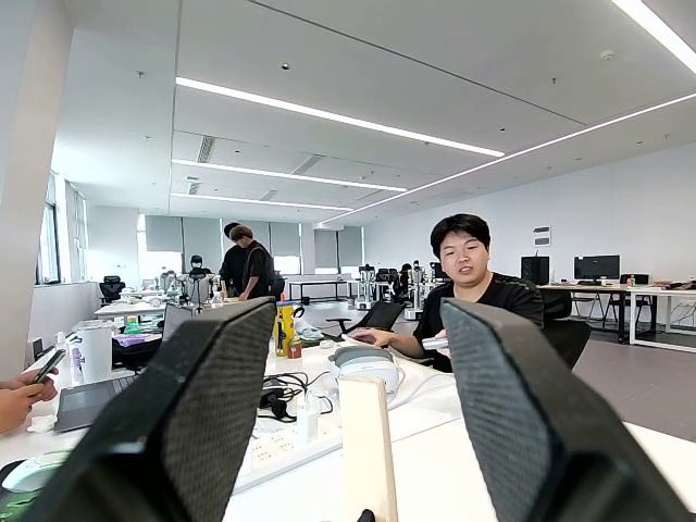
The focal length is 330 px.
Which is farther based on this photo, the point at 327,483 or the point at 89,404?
the point at 89,404

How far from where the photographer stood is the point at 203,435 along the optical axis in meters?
0.061

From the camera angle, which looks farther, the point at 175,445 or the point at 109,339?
the point at 109,339

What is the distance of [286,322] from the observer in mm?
1234

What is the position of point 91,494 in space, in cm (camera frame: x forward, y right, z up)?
(4.4, -3.6, -2.8)

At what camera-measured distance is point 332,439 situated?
58.5 centimetres

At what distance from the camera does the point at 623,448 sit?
4.5 centimetres

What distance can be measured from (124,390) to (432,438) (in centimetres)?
64.4

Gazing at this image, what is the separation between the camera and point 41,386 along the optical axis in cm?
73.0

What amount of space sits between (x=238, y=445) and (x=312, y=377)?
3.091ft

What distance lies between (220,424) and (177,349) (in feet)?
0.057

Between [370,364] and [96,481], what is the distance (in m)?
0.799

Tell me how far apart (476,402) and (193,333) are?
6.4 centimetres

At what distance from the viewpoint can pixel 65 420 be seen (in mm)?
727

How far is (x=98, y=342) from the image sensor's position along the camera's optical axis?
1.015 meters

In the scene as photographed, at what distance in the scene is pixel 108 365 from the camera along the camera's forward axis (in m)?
1.033

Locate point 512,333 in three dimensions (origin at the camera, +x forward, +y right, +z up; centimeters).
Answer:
(6.7, 3.2, -1.0)

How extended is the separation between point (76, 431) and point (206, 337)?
883 mm

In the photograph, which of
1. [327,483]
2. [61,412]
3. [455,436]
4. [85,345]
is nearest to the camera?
[327,483]

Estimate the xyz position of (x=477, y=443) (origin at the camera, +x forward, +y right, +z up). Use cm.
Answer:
(7.7, 2.9, -3.7)

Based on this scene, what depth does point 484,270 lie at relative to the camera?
1044 millimetres

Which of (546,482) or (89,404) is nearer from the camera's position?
(546,482)

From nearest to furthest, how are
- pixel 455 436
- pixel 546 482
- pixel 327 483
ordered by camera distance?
pixel 546 482 → pixel 327 483 → pixel 455 436
